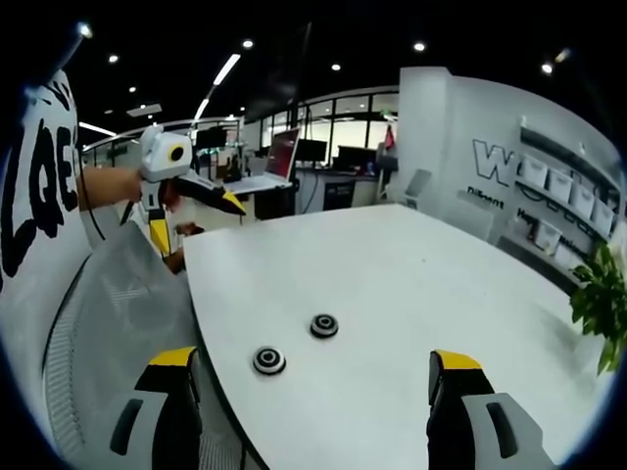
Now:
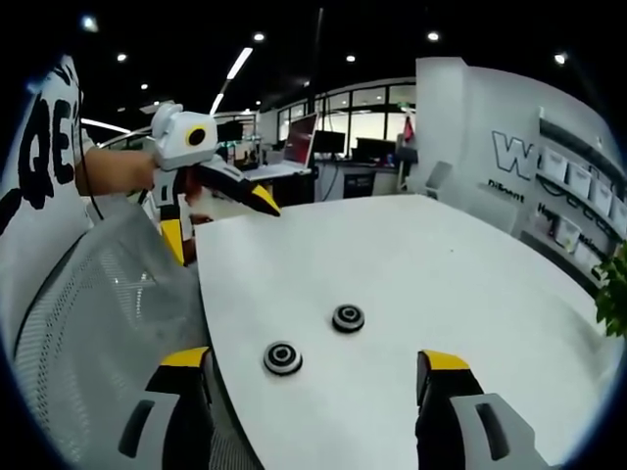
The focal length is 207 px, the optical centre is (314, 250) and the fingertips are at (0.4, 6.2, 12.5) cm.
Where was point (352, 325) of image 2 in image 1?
[327, 332]
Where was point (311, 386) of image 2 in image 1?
[294, 386]
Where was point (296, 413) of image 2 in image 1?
[283, 407]
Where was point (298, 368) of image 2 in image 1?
[282, 369]
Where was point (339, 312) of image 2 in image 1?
[316, 320]
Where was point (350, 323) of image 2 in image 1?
[325, 330]
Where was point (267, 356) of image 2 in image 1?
[256, 359]
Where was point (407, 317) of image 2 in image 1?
[379, 325]
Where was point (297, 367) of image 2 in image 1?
[281, 368]
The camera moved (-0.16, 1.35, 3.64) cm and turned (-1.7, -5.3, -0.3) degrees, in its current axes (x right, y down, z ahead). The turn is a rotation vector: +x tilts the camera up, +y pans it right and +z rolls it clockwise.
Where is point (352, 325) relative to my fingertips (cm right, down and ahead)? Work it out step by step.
In image 1: (327, 332)
Lens distortion: small
With the camera's turn undone = (327, 332) rotated by (1.7, 5.3, 0.3) degrees = (346, 326)
Shift in x = 346 - 352 = -6 px, too small to triangulate
Depth by eye ≈ 25.1 cm
Right of the camera ≈ 4.8 cm
Down from the camera ≈ 9.6 cm
Offset = (right, down, depth) - fingertips = (4.8, 9.6, 25.1) - (0.4, 6.2, 12.5) = (4.4, 3.4, 12.6) cm
Would closing now pinch that exact spot? no
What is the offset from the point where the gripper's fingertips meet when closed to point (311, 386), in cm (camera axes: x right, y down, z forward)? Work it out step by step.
In image 1: (294, 386)
Lens distortion: too large to triangulate
Depth by eye ≈ 19.1 cm
Right of the camera ≈ -0.4 cm
Down from the camera ≈ 14.8 cm
Offset = (right, down, depth) - fingertips = (-0.4, 14.8, 19.1) - (0.4, 6.2, 12.5) = (-0.8, 8.6, 6.6) cm
Would closing now pinch that exact spot? no
